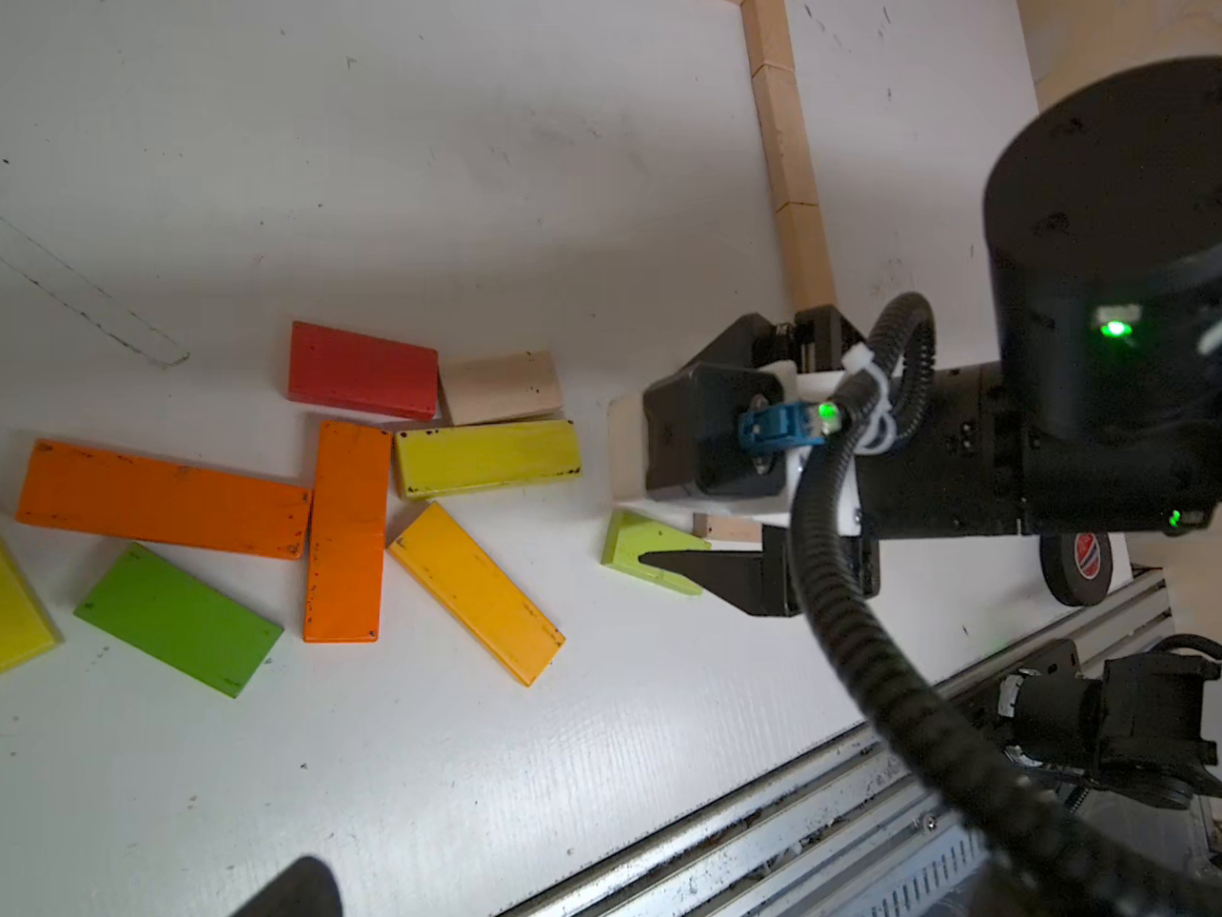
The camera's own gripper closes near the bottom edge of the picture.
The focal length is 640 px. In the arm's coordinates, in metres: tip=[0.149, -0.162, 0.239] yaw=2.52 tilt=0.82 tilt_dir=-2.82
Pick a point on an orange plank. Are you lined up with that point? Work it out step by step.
Orange plank: at (97, 492)
Where the gripper would land if lowered vertically: (384, 730)
Gap right in the image ≈ -0.106 m
Gap up in the image ≈ 0.086 m
Image right, in the arm's axes = (cos(yaw), sin(yaw)) = (cos(2.52), sin(2.52)) = (-0.813, 0.582)
Image up, in the arm's axes = (-sin(yaw), cos(yaw)) = (-0.582, -0.813)
Move = gap right * image right + gap up * image up = -0.106 * (-0.813, 0.582) + 0.086 * (-0.582, -0.813) = (0.036, -0.132) m
New position = tip + move = (0.149, -0.162) + (0.036, -0.132) = (0.185, -0.294) m
Distance to move = sqrt(0.036^2 + (-0.132)^2) = 0.137 m
Lined up (within 0.02 m)? 0.137 >= 0.02, so no
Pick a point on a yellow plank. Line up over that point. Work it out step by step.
Yellow plank: at (445, 560)
Where the gripper would land if lowered vertically: (384, 730)
Gap right in the image ≈ 0.018 m
Gap up in the image ≈ 0.071 m
Image right, in the arm's axes = (cos(yaw), sin(yaw)) = (cos(2.52), sin(2.52)) = (-0.813, 0.582)
Image up, in the arm's axes = (-sin(yaw), cos(yaw)) = (-0.582, -0.813)
Move = gap right * image right + gap up * image up = 0.018 * (-0.813, 0.582) + 0.071 * (-0.582, -0.813) = (-0.056, -0.047) m
New position = tip + move = (0.149, -0.162) + (-0.056, -0.047) = (0.093, -0.209) m
Distance to move = sqrt((-0.056)^2 + (-0.047)^2) = 0.073 m
Lined up to begin with (within 0.02 m)? 0.073 >= 0.02, so no
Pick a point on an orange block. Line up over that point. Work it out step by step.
Orange block: at (350, 448)
Where the gripper would land if lowered vertically: (384, 730)
Gap right in the image ≈ -0.024 m
Gap up in the image ≈ 0.113 m
Image right, in the arm's axes = (cos(yaw), sin(yaw)) = (cos(2.52), sin(2.52)) = (-0.813, 0.582)
Image up, in the arm's axes = (-sin(yaw), cos(yaw)) = (-0.582, -0.813)
Move = gap right * image right + gap up * image up = -0.024 * (-0.813, 0.582) + 0.113 * (-0.582, -0.813) = (-0.046, -0.106) m
New position = tip + move = (0.149, -0.162) + (-0.046, -0.106) = (0.103, -0.268) m
Distance to move = sqrt((-0.046)^2 + (-0.106)^2) = 0.116 m
Lined up to begin with (within 0.02 m)? 0.116 >= 0.02, so no
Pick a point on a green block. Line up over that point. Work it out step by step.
Green block: at (147, 603)
Where the gripper would land if lowered vertically: (384, 730)
Gap right in the image ≈ -0.087 m
Gap up in the image ≈ 0.050 m
Image right, in the arm's axes = (cos(yaw), sin(yaw)) = (cos(2.52), sin(2.52)) = (-0.813, 0.582)
Image up, in the arm's axes = (-sin(yaw), cos(yaw)) = (-0.582, -0.813)
Move = gap right * image right + gap up * image up = -0.087 * (-0.813, 0.582) + 0.050 * (-0.582, -0.813) = (0.042, -0.091) m
New position = tip + move = (0.149, -0.162) + (0.042, -0.091) = (0.191, -0.253) m
Distance to move = sqrt(0.042^2 + (-0.091)^2) = 0.100 m
Lined up to begin with (within 0.02 m)? 0.100 >= 0.02, so no
